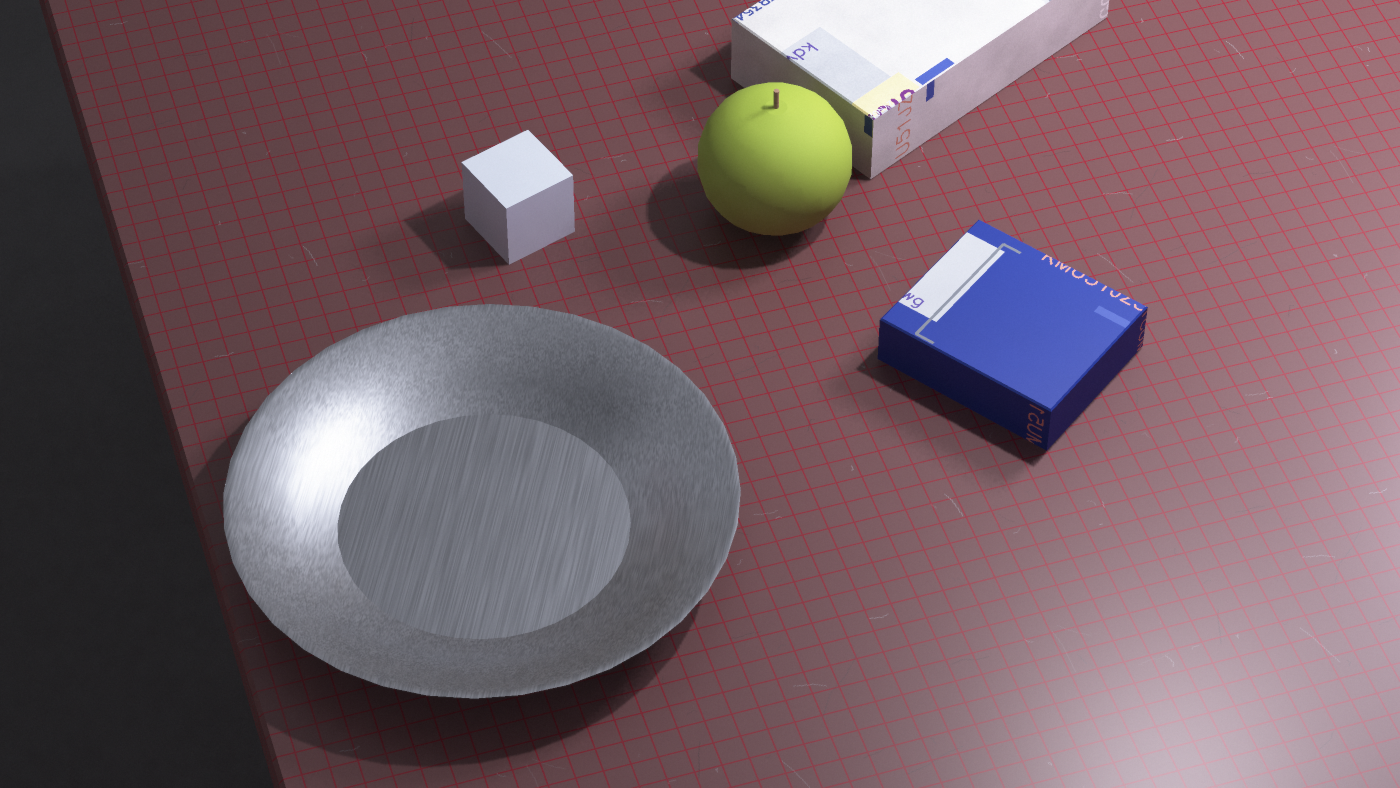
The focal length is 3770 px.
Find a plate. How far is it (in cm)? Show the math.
Position in the image: (481, 501)
Edges: (224, 519), (739, 482)
Apparent span = √((739 − 224)² + (519 − 482)²) = 516 px
Real span ≈ 21.7 cm
Depth = focal length × real span / apparent span = 3770 × 21.7 / 516 = 158.5 cm
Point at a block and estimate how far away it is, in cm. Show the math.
Position in the image: (518, 196)
Edges: (494, 147), (543, 246)
Apparent span = √((543 − 494)² + (246 − 147)²) = 110 px
Real span ≈ 5.0 cm
Depth = focal length × real span / apparent span = 3770 × 5.0 / 110 = 171.4 cm
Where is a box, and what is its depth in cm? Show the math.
Position in the image: (1012, 334)
Edges: (917, 281), (1107, 384)
Apparent span = √((1107 − 917)² + (384 − 281)²) = 216 px
Real span ≈ 9.6 cm
Depth = focal length × real span / apparent span = 3770 × 9.6 / 216 = 167.6 cm
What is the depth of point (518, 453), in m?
1.635
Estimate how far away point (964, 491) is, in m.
1.627
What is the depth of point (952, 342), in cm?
164.8
